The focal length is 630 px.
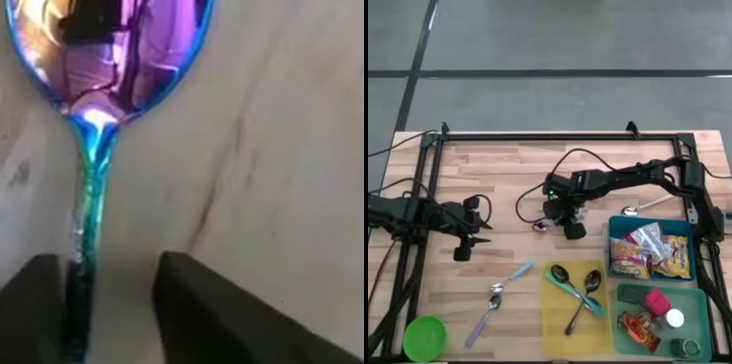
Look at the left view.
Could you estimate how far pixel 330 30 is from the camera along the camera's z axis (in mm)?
110

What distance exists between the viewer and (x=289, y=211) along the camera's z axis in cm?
10.7

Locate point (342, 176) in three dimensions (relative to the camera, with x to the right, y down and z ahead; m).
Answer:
(0.025, -0.001, 0.109)

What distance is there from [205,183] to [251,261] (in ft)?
0.048

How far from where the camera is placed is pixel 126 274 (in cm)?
10.2

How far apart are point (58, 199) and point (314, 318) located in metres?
0.046

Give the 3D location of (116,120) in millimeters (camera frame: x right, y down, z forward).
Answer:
(-10, -9, 94)

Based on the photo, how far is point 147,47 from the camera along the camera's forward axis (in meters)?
0.092

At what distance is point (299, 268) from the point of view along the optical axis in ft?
0.350

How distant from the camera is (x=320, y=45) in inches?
4.30

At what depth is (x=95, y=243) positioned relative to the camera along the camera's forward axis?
101 millimetres

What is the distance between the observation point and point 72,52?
0.296 ft

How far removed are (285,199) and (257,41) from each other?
26 mm

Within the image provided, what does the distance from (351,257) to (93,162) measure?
4.5 centimetres

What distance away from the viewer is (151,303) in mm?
103

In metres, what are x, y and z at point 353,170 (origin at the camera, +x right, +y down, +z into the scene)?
(0.027, -0.002, 0.109)
